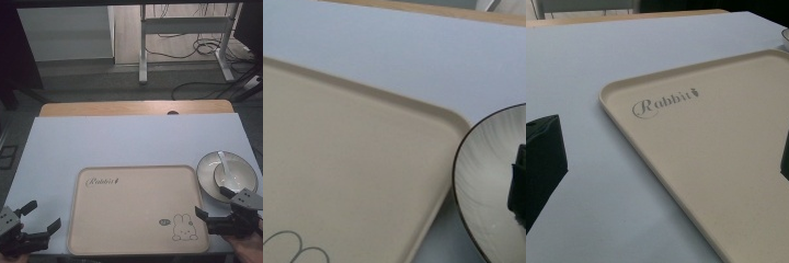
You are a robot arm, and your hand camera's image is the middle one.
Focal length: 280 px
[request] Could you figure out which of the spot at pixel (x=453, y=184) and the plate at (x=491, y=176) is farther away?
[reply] The plate at (x=491, y=176)
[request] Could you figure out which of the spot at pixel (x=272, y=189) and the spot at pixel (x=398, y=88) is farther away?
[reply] The spot at pixel (x=398, y=88)
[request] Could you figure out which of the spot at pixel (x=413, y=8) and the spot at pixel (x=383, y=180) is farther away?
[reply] The spot at pixel (x=413, y=8)
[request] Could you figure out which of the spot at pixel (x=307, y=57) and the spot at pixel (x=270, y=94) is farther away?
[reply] The spot at pixel (x=307, y=57)
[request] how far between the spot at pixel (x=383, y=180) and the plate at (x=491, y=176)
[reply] 75 millimeters
